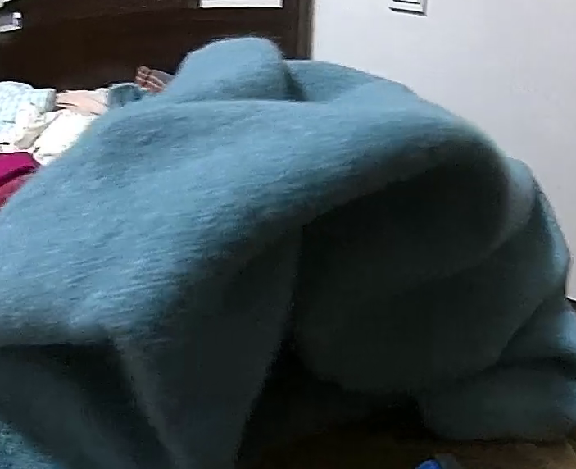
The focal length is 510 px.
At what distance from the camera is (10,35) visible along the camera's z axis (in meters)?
1.880

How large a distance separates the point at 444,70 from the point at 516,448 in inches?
39.14

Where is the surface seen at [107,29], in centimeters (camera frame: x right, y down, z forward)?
(-56.7, -70.7, 151.3)

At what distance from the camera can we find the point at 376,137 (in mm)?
96

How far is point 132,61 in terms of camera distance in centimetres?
148.3

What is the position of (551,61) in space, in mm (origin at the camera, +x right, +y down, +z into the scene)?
(539, -360, 879)

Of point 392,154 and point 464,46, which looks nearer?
point 392,154

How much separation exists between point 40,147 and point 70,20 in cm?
65.2

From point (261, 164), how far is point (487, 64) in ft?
3.381

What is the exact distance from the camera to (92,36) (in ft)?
5.133

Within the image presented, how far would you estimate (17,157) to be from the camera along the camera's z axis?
0.977 metres

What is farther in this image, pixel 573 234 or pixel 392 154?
pixel 573 234

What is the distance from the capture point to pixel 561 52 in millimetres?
858

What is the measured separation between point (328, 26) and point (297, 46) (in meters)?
0.091

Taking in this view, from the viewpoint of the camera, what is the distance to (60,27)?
1649 millimetres

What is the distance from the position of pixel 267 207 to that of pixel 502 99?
102.8 cm

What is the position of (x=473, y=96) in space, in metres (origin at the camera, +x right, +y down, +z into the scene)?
(0.400, -0.300, 1.000)

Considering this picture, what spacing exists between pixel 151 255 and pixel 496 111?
1.042 meters

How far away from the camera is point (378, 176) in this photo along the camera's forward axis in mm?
97

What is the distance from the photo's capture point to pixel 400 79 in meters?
1.088
